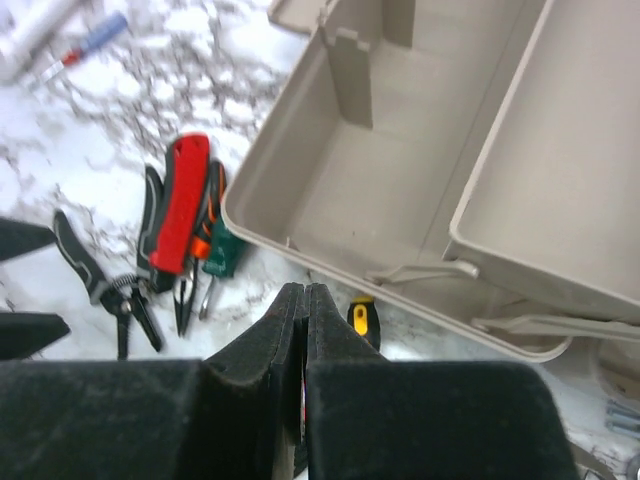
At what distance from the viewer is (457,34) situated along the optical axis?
395 mm

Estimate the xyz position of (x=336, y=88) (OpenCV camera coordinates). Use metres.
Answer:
(0.012, -0.135, 0.345)

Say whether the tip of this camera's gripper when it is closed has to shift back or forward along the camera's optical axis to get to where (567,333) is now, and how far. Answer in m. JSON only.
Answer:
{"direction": "forward", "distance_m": 0.034}

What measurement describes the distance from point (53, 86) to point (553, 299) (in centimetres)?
52.6

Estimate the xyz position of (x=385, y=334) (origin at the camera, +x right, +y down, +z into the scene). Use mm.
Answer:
(51, 75, 318)

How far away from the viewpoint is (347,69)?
313mm

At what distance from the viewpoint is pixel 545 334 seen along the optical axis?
194mm

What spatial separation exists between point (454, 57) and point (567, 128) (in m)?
0.21

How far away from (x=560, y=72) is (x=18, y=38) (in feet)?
1.76

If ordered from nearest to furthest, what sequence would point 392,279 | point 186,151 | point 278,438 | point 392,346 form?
1. point 278,438
2. point 392,279
3. point 392,346
4. point 186,151

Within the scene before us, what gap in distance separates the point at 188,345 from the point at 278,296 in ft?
0.78

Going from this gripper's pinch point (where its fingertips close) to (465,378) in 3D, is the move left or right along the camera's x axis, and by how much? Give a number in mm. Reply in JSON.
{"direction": "right", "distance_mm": 18}

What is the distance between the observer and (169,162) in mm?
353

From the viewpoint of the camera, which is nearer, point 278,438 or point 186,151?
point 278,438

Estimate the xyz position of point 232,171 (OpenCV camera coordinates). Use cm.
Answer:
(-8.7, -6.8, 37.9)

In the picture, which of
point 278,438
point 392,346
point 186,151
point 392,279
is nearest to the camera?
point 278,438

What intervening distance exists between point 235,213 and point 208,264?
91 millimetres

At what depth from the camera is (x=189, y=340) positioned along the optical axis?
0.33m

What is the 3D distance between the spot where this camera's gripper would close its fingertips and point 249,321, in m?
0.20

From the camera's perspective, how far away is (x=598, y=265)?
0.19 meters

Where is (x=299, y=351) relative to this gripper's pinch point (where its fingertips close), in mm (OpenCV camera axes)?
(0, 8, -52)

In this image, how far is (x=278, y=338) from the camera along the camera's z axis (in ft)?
0.30

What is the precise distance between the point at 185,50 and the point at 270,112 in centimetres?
24.0

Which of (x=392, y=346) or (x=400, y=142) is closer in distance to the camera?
(x=392, y=346)

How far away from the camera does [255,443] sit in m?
0.06

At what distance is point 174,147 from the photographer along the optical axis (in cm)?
35.6

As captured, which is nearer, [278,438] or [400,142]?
[278,438]
